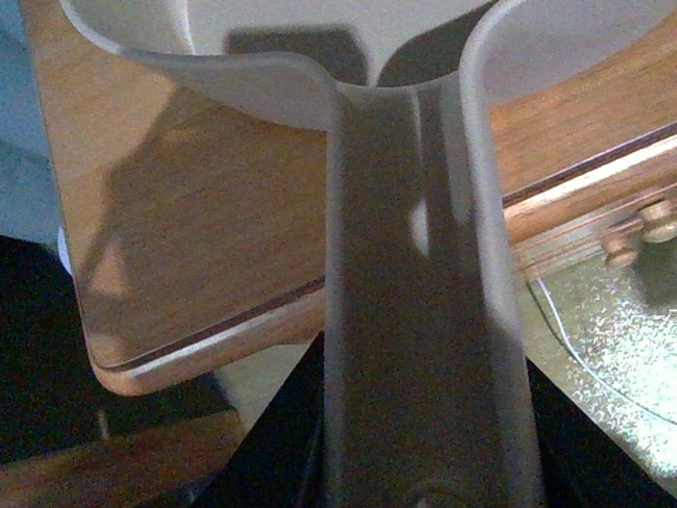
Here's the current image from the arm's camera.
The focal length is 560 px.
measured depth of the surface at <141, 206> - 213 millimetres
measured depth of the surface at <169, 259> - 205 millimetres
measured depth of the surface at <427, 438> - 84 millimetres
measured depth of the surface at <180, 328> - 199 millimetres
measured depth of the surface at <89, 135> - 225 millimetres
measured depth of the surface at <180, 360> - 200 millimetres
